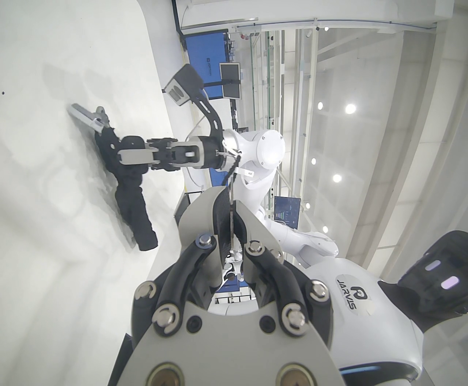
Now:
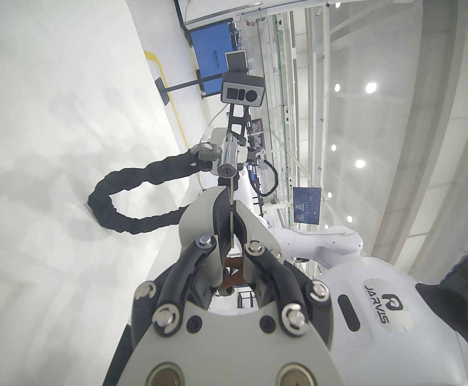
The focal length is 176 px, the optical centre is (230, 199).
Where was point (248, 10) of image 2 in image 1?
[243, 23]
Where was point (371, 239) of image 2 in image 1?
[344, 249]
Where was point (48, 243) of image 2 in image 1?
[80, 229]
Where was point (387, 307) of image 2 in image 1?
[355, 297]
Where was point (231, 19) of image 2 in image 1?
[226, 30]
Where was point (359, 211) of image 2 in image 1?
[334, 222]
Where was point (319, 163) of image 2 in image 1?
[300, 175]
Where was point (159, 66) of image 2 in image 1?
hidden
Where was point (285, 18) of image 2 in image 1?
[277, 36]
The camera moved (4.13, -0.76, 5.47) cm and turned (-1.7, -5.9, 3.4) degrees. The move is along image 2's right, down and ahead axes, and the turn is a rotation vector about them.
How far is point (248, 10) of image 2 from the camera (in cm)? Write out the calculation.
Match in image 1: (243, 23)
Lens distortion: too large to triangulate
Depth ≈ 318.9 cm
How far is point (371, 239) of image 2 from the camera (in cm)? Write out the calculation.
Match in image 1: (344, 249)
Lens distortion: too large to triangulate
Depth ≈ 406.3 cm
